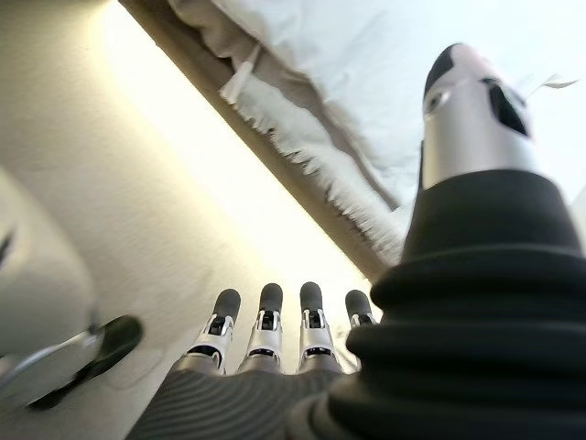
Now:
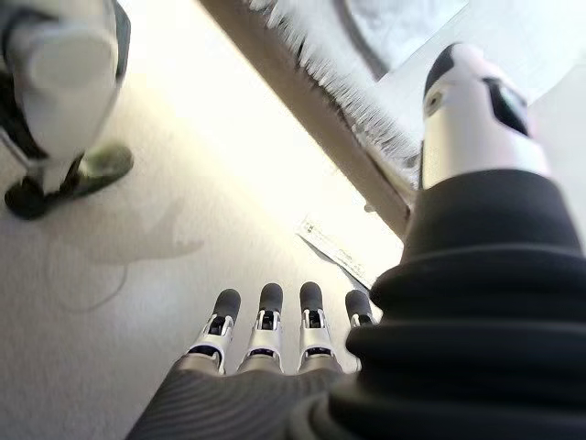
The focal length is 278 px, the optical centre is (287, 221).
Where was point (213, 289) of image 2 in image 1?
hidden
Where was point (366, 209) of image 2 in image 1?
hidden
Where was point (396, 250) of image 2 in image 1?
hidden
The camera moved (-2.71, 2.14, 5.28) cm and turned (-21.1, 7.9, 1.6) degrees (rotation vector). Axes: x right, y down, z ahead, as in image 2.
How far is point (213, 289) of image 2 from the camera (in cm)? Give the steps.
Match in image 1: hidden, so can't triangulate
Estimated depth ≈ 52.1 cm
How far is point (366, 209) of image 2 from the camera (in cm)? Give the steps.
Match in image 1: hidden, so can't triangulate
Estimated depth ≈ 66.3 cm
